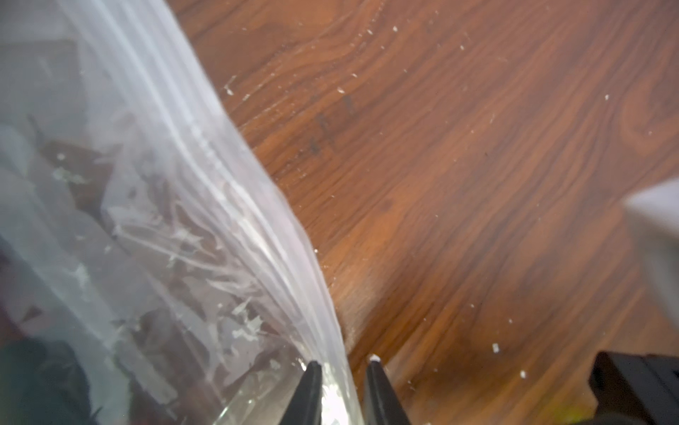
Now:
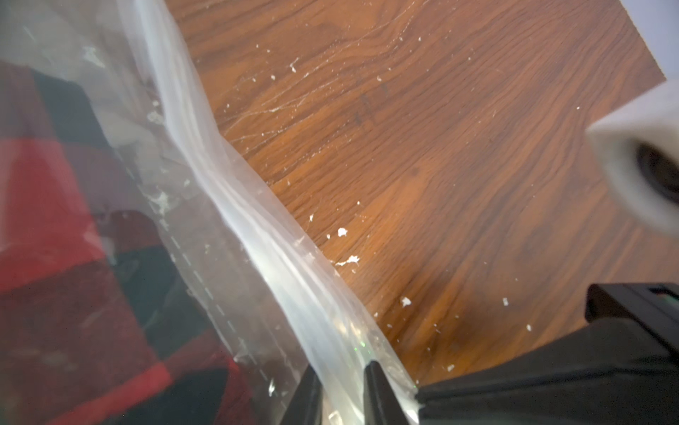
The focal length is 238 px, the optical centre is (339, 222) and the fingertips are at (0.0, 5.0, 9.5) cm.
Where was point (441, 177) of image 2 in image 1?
[420, 208]
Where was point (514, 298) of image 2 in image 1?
[506, 343]
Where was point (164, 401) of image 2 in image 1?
out of view
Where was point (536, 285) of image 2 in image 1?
[534, 326]
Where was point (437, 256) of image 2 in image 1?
[412, 305]
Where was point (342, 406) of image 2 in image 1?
out of view
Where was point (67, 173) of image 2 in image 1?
out of view
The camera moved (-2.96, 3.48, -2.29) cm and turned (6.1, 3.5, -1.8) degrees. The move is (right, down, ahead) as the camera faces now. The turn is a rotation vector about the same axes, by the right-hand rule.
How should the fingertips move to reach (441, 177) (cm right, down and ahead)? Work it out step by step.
Match in image 1: (420, 208)
Lens distortion: small
Corrected for the turn = (420, 208) rotated by (-6.1, -3.5, 1.8) degrees = (404, 236)
Shift in y = 236 - 177 = 59 px
Pixels from centre = 236 - 222 = 14 px
Depth = (focal length · move down - pixels from centre · move ahead) / shift = (238 · 3.48 - 14 · (-2.29)) / 59 = (828.24 - (-32.06)) / 59 = 860.3 / 59 = 14.6 cm
Right of the camera ≈ 6.3 cm
Down from the camera ≈ -2.6 cm
From the fingertips = (right, down, depth) - fingertips = (6.3, -2.6, 14.6) - (0.0, 5.0, 9.5) = (6.3, -7.6, 5.1) cm
Would closing now pinch that exact spot? no
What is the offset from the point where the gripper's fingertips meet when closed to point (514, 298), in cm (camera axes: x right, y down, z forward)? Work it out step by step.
Match in image 1: (506, 343)
Lens distortion: small
Corrected for the turn = (506, 343) rotated by (-6.1, -3.5, 1.8) degrees = (490, 376)
Shift in y = 376 - 298 = 78 px
Pixels from centre = 376 - 222 = 154 px
Depth = (focal length · move down - pixels from centre · move ahead) / shift = (238 · 3.48 - 154 · (-2.29)) / 78 = (828.24 - (-352.66)) / 78 = 1180.9 / 78 = 15.1 cm
Right of the camera ≈ 11.1 cm
Down from the camera ≈ 4.5 cm
From the fingertips = (right, down, depth) - fingertips = (11.1, 4.5, 15.1) - (0.0, 5.0, 9.5) = (11.1, -0.5, 5.6) cm
Would closing now pinch that exact spot? no
